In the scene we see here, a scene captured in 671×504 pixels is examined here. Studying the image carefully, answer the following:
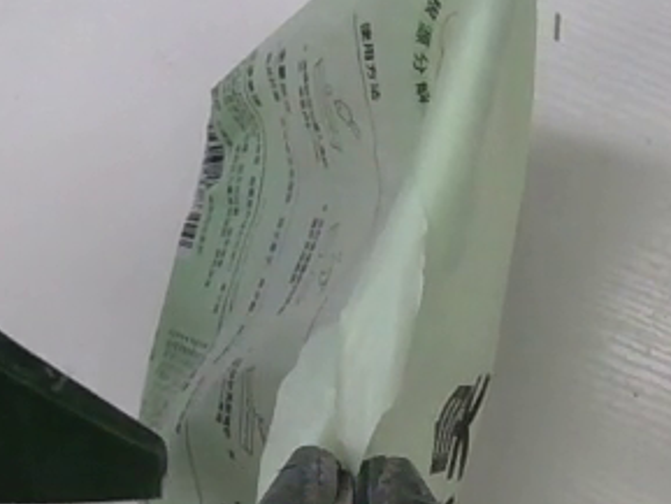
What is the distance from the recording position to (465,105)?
0.160 metres

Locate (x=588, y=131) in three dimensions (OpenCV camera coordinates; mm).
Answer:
(97, -46, 385)

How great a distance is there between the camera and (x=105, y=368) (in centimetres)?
42.6

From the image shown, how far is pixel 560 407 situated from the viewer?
367 millimetres

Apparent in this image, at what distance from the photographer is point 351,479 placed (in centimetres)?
13.8

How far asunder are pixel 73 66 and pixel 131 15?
35 mm

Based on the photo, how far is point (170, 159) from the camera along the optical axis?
0.436 meters

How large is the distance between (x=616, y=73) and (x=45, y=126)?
0.247 m

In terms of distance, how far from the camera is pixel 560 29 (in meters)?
0.397

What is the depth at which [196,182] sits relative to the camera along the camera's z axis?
0.430 metres

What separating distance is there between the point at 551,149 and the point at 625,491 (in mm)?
132

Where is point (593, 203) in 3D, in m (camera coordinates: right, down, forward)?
(0.098, -0.018, 0.379)

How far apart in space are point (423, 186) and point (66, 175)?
1.062 feet

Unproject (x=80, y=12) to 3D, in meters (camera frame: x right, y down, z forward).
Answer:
(-0.114, -0.106, 0.464)

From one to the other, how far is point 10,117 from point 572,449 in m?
0.288

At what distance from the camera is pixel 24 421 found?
18.3 centimetres

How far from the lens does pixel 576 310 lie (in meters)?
0.373
